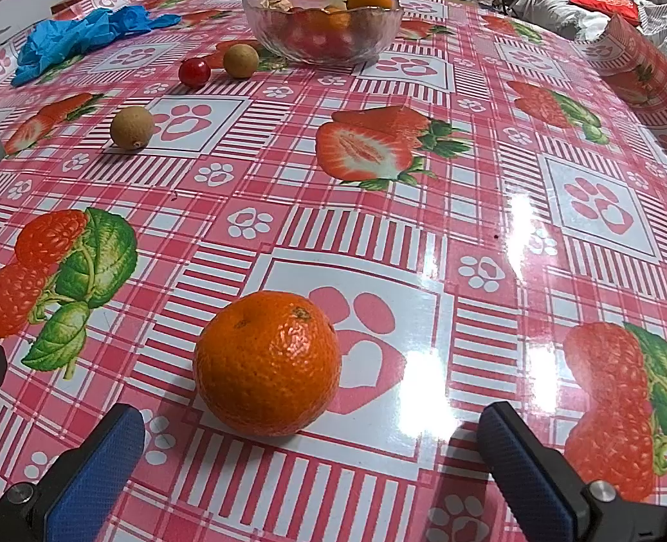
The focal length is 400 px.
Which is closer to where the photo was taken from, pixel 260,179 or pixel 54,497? pixel 54,497
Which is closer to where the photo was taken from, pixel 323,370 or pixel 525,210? pixel 323,370
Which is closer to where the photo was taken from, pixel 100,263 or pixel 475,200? pixel 100,263
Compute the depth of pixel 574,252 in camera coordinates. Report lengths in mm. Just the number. 159
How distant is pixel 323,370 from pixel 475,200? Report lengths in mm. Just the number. 123
